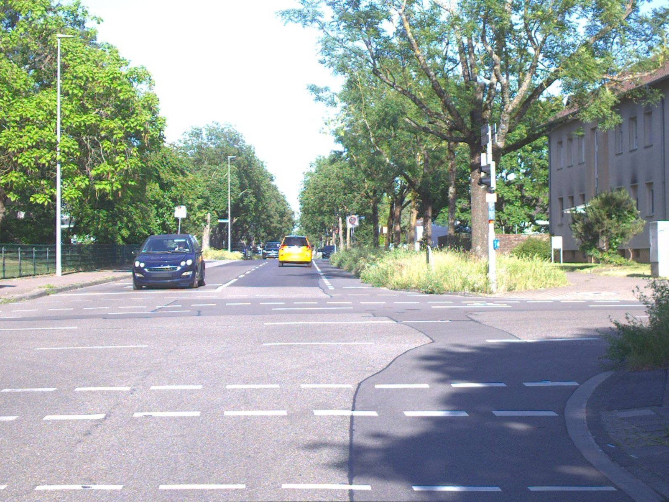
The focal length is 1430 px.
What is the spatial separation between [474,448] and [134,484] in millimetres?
2599

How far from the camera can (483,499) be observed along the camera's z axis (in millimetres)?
8080

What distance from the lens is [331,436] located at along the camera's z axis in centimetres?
1037

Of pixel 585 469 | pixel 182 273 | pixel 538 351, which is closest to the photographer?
pixel 585 469

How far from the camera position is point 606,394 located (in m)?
12.8

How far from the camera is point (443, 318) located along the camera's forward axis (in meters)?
23.4

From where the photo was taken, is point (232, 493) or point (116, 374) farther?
point (116, 374)

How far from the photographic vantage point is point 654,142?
5768cm

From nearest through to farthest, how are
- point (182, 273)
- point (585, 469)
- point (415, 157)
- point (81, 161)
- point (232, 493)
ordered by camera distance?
point (232, 493) → point (585, 469) → point (182, 273) → point (81, 161) → point (415, 157)

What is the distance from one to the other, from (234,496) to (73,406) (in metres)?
4.52

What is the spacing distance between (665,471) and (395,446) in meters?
1.91

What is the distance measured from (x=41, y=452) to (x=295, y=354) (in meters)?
7.42

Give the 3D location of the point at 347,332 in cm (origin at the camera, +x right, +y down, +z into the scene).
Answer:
(19, 115, 2044)

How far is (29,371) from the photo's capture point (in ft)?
50.0

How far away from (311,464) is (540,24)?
27.2m

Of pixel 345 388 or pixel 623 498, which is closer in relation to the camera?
pixel 623 498

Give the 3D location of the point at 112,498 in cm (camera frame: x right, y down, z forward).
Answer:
(-124, 138, 803)

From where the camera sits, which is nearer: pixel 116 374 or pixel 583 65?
pixel 116 374

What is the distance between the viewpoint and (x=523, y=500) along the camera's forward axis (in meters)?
8.04

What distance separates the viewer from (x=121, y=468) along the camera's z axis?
886 centimetres

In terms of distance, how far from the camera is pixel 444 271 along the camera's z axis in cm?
3500

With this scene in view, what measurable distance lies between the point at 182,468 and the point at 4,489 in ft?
3.94

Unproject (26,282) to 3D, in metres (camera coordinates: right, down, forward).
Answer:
(-8.58, 0.87, 39.91)
